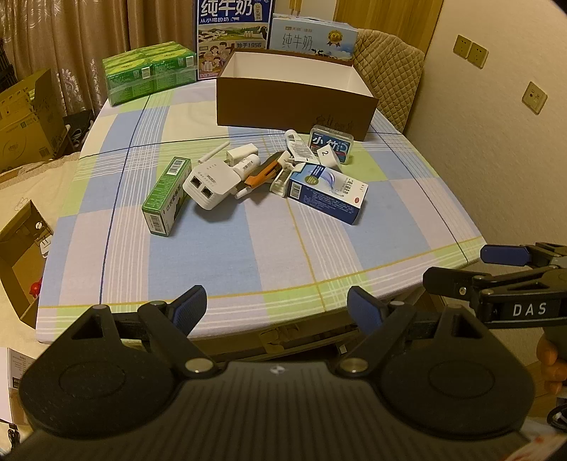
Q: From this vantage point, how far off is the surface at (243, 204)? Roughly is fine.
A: about 0.39 m
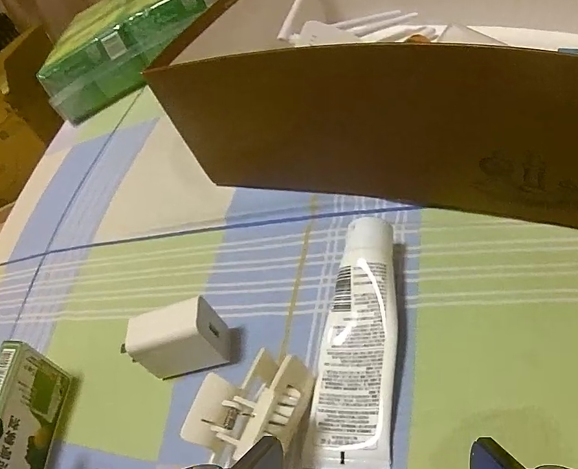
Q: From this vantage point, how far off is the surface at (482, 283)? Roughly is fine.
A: about 0.24 m
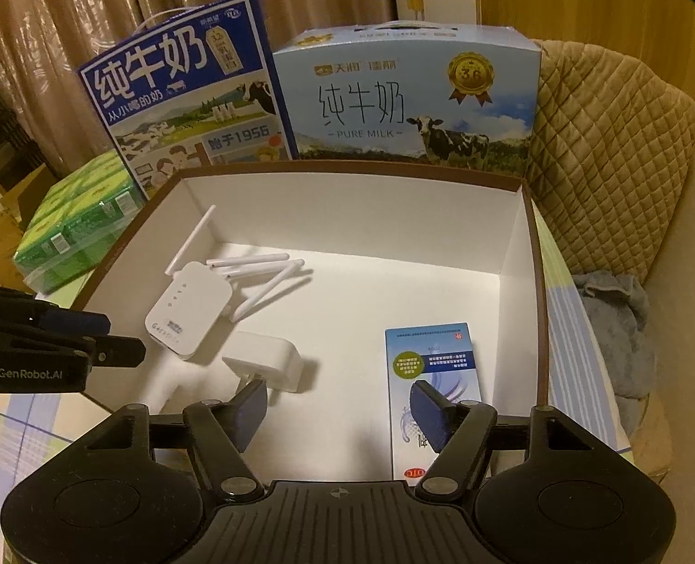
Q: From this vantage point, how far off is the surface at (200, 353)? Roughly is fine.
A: about 0.30 m
